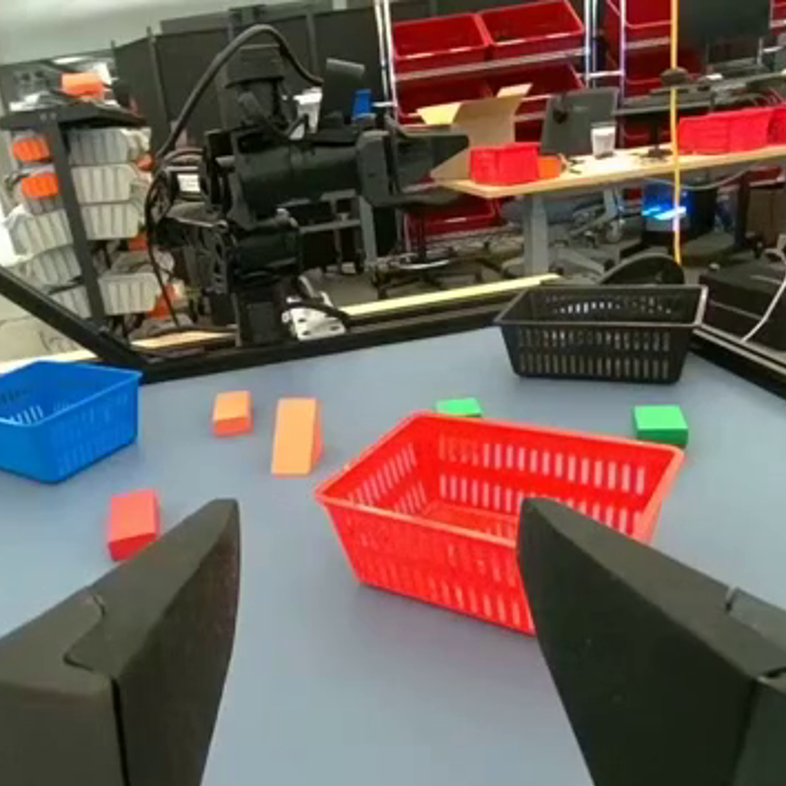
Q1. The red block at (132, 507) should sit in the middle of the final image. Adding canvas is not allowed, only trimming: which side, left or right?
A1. Right

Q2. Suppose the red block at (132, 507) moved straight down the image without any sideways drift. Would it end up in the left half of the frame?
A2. Yes

